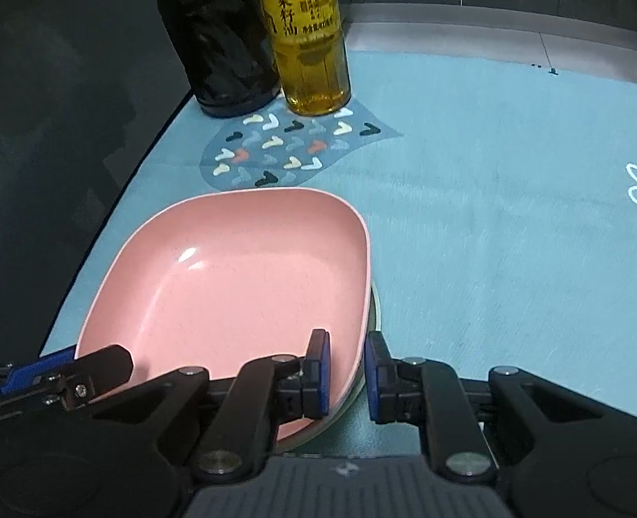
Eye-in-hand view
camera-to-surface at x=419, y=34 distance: 125.1cm
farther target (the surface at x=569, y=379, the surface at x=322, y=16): the surface at x=322, y=16
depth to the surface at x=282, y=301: 19.5cm
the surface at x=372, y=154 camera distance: 28.2cm
